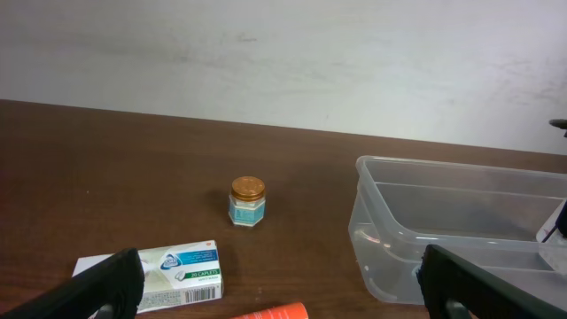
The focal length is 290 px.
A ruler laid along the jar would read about 5.9 cm.
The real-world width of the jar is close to 4.2 cm.
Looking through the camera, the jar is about 33.1 cm away.
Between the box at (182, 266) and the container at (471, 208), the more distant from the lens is the container.
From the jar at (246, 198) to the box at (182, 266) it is 10.2 cm.
